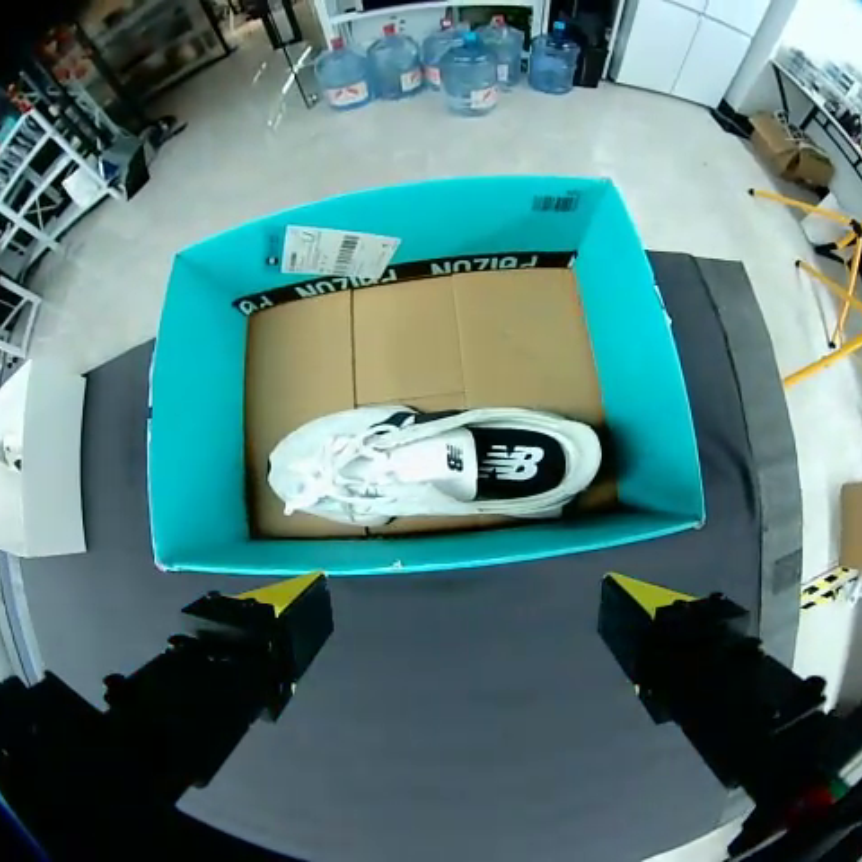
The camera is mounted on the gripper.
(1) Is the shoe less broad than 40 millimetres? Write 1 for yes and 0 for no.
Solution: 0
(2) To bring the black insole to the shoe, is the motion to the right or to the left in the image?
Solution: Left.
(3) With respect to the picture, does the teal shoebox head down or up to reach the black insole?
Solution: Down.
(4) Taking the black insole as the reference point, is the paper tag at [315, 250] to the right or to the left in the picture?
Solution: Left.
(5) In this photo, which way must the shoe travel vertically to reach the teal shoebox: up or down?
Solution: Up.
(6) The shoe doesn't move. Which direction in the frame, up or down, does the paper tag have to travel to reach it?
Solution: Down.
